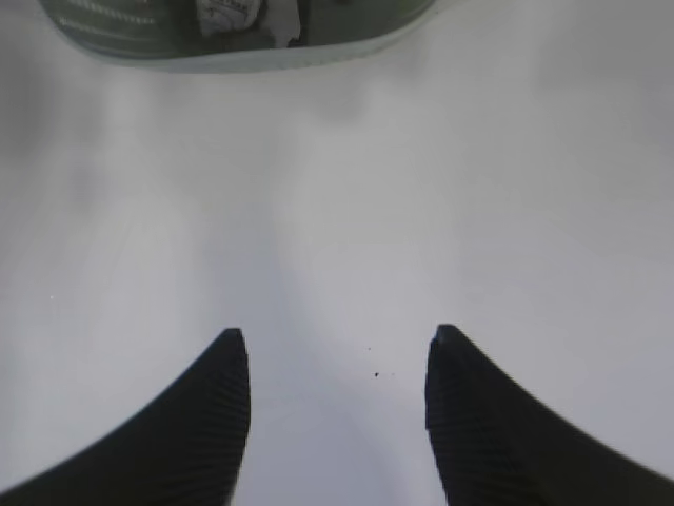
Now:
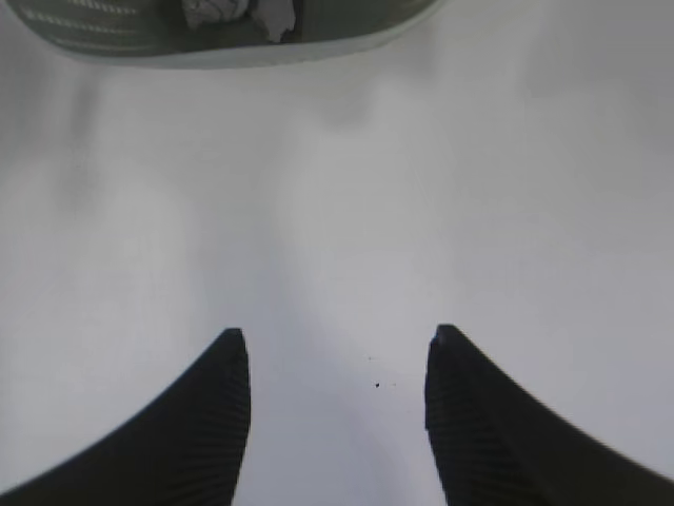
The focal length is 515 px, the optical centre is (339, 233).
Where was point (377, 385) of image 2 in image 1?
[376, 375]
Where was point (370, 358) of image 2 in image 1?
[369, 350]
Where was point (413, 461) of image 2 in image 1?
[410, 449]
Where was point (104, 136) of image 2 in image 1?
[120, 137]
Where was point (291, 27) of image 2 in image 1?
[296, 37]
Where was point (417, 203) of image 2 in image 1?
[415, 202]
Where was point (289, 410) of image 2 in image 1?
[292, 400]
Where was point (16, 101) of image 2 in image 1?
[38, 104]
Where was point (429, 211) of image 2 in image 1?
[425, 209]
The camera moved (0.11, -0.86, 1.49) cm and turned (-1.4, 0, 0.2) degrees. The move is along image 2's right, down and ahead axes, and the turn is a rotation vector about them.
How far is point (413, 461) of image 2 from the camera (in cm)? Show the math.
Same point in image 1: (410, 449)
Lens distortion: small
Without the rotation = (410, 449) rotated by (1.4, 0, -0.2) degrees = (410, 434)
Disparity in y = 434 − 461 = -27 px
Pixels from centre = 434 − 233 = 201 px
Depth = (focal length × move down − pixels from centre × move ahead) / disparity = (515 × (-0.86) − 201 × 1.49) / (-27) = (-442.9 − 299.49) / (-27) = -742.39 / (-27) = 27.5 cm
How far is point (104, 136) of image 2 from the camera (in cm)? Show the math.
Same point in image 1: (120, 137)
Lens distortion: small
Without the rotation = (120, 137) rotated by (1.4, 0, -0.2) degrees = (119, 125)
Disparity in x = 119 − 104 = 15 px
Pixels from centre = 119 − 339 = -220 px
Depth = (focal length × move right − pixels from centre × move ahead) / disparity = (515 × 0.11 − (-220) × 1.49) / 15 = (56.65 − (-327.8)) / 15 = 384.45 / 15 = 25.6 cm
